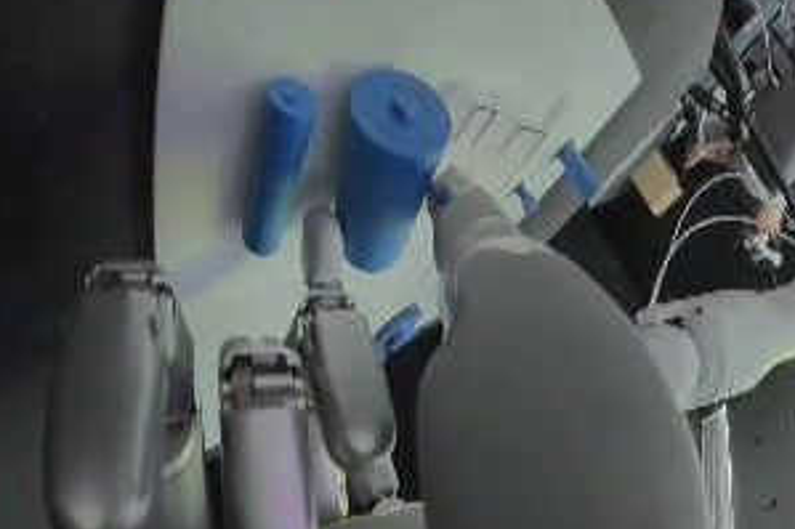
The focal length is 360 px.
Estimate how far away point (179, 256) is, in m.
0.111
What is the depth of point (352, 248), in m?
0.129
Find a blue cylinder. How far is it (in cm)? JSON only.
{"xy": [400, 128], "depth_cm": 10.0}
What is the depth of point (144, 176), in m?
0.084
